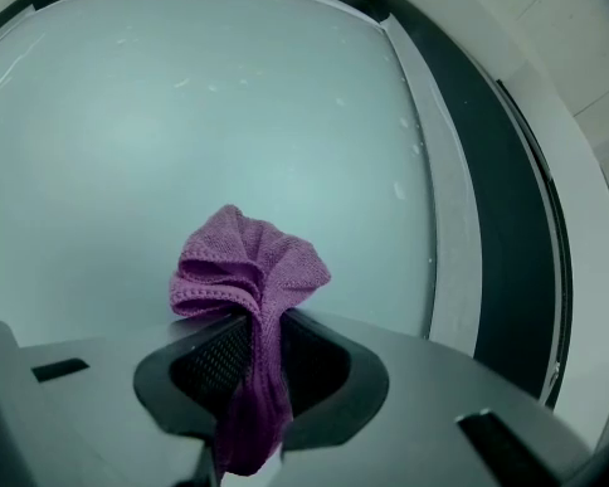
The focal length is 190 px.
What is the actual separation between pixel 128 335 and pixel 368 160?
10.31 inches

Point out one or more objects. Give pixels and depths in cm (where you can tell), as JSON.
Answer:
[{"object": "glass", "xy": [180, 112]}, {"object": "cloth", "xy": [242, 269], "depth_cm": 9.9}]

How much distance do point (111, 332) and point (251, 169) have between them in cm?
16.3

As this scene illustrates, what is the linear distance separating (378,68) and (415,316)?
0.374 meters

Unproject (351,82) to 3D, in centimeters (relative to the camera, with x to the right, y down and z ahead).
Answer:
(7.5, -21.5, 20.8)

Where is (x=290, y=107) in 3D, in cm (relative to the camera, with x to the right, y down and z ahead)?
(-1.0, -13.6, 16.2)

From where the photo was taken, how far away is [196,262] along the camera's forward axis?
0.092m

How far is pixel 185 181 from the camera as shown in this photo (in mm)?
117

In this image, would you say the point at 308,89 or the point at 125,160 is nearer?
the point at 125,160

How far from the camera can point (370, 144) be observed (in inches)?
7.50

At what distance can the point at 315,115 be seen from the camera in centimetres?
17.1

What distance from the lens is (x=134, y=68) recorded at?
0.104m

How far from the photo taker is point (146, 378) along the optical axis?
0.040 m

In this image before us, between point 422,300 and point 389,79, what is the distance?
1.098 ft

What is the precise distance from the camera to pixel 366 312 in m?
0.154

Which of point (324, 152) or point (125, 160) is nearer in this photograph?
point (125, 160)

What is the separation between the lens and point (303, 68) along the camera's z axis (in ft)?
0.601

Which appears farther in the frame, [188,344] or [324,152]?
[324,152]
